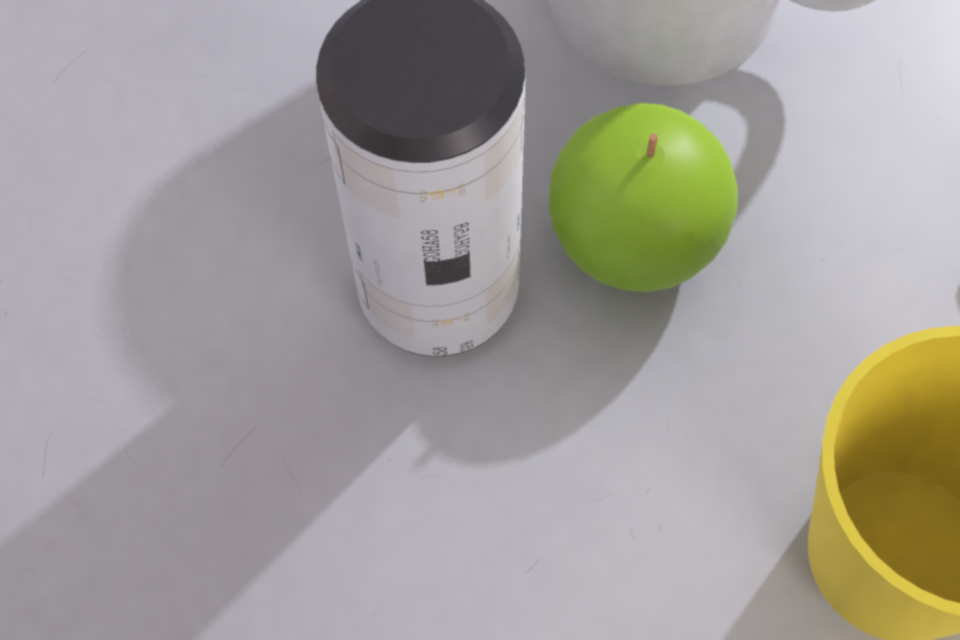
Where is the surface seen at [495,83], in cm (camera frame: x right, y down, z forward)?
(0.4, -5.9, 37.6)

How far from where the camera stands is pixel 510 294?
1.566 ft

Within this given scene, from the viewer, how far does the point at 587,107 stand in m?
0.529

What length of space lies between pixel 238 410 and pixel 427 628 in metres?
0.093

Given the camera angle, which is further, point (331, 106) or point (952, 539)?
point (952, 539)

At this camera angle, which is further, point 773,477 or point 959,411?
point 773,477

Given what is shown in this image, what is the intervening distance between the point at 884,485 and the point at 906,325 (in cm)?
5.8

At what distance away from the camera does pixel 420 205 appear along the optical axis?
0.393m

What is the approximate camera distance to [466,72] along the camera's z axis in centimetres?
37.7

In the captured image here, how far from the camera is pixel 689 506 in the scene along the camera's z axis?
47.0cm

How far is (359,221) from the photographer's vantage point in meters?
0.417

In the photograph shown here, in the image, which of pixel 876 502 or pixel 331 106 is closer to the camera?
pixel 331 106

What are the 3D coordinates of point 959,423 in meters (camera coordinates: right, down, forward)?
(0.139, 0.030, 0.439)

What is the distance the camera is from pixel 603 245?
0.462 m

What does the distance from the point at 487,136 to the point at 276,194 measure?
0.159 meters

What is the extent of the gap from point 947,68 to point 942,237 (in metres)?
0.068

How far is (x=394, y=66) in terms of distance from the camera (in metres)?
0.378

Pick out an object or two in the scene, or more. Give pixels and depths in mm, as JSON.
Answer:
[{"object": "can", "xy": [428, 165], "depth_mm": 374}]
